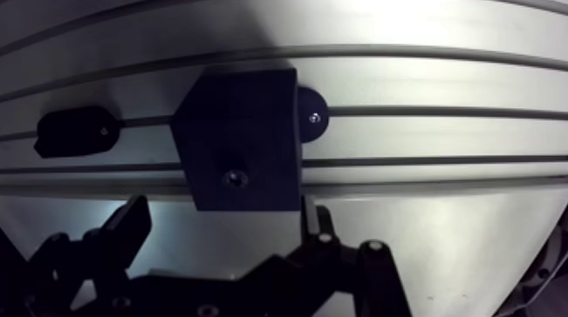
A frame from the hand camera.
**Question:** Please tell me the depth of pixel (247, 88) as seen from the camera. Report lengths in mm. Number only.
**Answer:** 218

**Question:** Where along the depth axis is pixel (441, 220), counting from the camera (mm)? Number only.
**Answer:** 307

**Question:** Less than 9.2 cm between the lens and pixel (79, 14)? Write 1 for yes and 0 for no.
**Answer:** 0

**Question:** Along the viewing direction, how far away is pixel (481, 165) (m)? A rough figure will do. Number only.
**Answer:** 0.28

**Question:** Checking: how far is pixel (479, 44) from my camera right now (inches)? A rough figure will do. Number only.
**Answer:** 8

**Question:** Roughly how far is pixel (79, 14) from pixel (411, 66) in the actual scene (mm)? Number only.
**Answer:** 263

